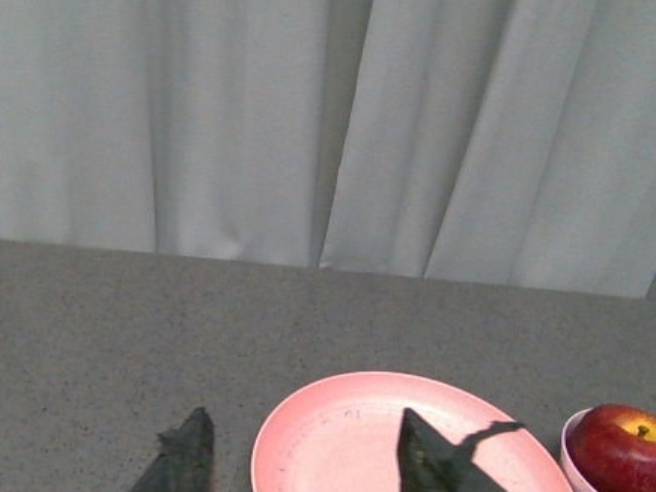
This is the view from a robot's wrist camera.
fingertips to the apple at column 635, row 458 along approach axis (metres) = 0.222
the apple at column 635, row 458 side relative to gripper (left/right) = right
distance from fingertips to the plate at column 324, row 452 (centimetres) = 38.0
